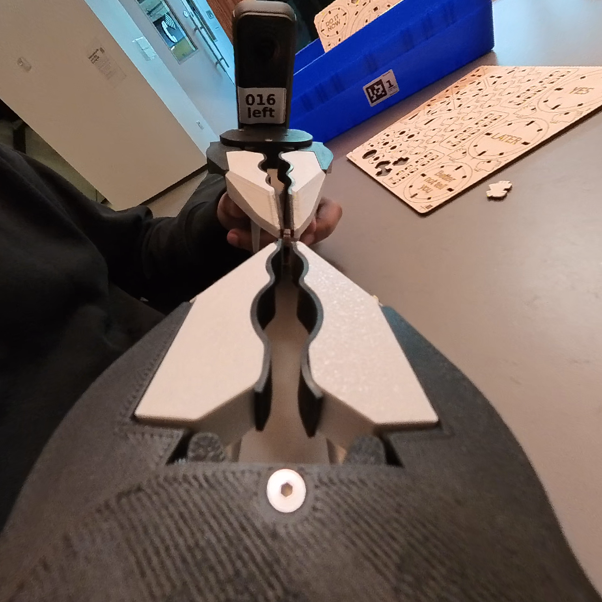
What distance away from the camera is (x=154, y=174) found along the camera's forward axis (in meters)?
4.11

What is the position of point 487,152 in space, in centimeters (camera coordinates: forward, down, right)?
(25.3, -12.2, 15.0)

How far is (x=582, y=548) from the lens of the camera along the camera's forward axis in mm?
114

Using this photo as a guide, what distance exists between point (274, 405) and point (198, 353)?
14.4 centimetres

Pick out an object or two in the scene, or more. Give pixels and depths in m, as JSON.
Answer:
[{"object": "blue bin", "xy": [401, 56], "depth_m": 0.372}, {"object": "plywood parts sheet", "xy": [504, 134], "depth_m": 0.258}, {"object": "small loose cut-out", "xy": [498, 188], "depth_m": 0.224}]

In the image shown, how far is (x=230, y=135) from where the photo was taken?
0.23 metres

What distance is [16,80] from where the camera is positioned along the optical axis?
3.23m

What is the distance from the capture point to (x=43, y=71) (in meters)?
3.21

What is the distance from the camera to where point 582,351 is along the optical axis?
0.14 metres

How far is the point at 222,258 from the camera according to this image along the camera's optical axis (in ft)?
1.19

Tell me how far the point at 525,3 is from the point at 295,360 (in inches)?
22.35

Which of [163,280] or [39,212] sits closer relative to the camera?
[39,212]

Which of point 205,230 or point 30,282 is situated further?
point 205,230

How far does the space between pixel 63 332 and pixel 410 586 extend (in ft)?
1.03

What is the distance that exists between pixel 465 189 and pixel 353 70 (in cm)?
25.8

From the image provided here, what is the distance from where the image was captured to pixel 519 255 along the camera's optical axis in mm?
188

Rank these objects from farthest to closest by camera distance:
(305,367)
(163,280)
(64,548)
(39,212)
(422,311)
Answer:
(163,280) > (39,212) > (422,311) > (305,367) > (64,548)

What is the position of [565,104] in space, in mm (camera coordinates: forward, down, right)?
(241, -154, 204)
